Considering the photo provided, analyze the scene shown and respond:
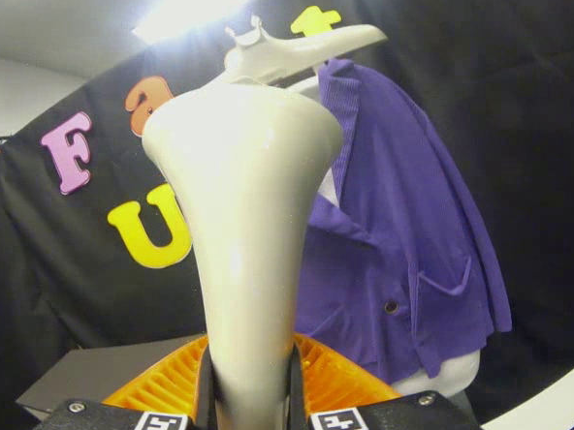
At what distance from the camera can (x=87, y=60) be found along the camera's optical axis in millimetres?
2186

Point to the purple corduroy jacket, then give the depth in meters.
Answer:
(402, 242), 0.402 meters

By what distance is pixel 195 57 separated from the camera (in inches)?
38.19

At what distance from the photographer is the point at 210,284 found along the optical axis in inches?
4.57

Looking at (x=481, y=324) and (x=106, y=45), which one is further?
(x=106, y=45)

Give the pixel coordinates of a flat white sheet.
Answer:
(553, 407)

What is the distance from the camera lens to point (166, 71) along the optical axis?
0.98 meters

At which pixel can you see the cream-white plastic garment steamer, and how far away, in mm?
[245,223], 114 mm

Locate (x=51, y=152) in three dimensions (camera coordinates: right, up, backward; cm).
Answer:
(-89.8, 26.8, -95.7)

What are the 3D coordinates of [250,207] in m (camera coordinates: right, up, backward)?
(-0.013, 0.003, -0.114)

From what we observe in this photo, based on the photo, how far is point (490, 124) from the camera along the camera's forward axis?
718mm

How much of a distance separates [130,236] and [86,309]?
15.71 inches

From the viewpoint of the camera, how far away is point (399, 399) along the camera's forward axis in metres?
0.07

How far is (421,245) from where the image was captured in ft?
1.32

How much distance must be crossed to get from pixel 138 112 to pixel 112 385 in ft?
3.25

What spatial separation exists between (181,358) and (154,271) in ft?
3.45

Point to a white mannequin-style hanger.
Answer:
[296, 50]

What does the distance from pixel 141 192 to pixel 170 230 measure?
0.623ft

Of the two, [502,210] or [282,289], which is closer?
[282,289]

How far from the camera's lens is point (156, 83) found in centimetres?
97.9

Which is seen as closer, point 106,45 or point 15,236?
point 15,236
